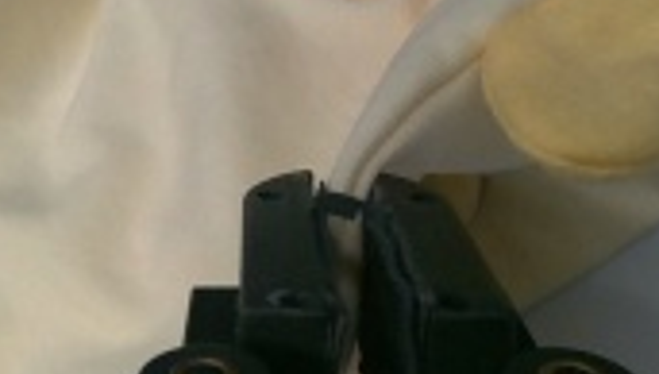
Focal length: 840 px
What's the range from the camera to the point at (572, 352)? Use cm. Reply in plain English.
Looking through the camera, the point at (572, 352) is about 7.5 cm away.
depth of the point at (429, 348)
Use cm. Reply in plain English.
The estimated depth of the point at (429, 348) from the camera is 7.5 cm.
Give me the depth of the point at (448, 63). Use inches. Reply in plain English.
The point at (448, 63) appears at a camera distance of 3.6 in.
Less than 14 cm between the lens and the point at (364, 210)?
yes
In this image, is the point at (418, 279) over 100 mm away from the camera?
no
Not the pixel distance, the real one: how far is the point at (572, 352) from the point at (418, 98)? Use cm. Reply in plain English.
The actual distance between the point at (572, 352) and the point at (418, 98) is close to 3.3 cm.
